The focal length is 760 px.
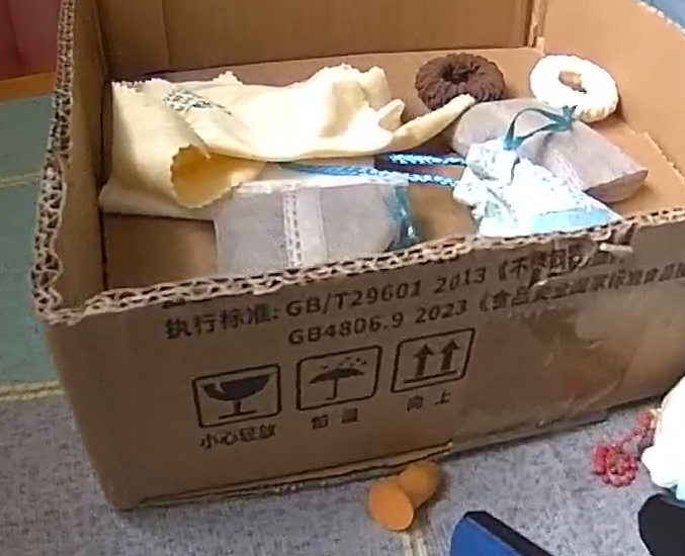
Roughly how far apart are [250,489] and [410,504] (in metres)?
0.045

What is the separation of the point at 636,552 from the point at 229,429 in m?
0.125

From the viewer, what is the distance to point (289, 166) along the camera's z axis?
0.280 m

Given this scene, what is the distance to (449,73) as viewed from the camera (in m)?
0.360

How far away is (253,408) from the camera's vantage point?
18.1cm

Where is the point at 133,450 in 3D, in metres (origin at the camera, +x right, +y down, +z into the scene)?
(-0.052, 0.043, 0.180)

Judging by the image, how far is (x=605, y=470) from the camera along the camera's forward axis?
0.724 feet

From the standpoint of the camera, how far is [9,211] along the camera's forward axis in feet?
0.992

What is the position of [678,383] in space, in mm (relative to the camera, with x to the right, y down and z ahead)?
(114, 33, 233)

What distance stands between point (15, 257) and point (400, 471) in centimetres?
17.4

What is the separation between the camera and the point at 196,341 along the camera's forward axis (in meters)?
0.160

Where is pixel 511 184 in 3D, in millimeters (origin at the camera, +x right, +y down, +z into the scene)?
(57, -31, 247)

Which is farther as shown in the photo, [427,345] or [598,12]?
[598,12]

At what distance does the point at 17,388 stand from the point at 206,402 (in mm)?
93

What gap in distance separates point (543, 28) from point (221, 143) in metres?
0.241

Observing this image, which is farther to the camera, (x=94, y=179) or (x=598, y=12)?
(x=598, y=12)

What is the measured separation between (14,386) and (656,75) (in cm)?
30.3

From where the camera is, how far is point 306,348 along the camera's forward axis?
17.2 cm

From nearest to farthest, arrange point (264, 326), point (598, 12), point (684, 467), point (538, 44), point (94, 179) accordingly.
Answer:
point (264, 326)
point (684, 467)
point (94, 179)
point (598, 12)
point (538, 44)

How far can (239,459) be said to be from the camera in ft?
0.637

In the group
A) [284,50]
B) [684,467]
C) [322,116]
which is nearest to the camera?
[684,467]

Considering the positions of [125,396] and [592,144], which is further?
[592,144]

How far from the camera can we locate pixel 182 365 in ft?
0.537
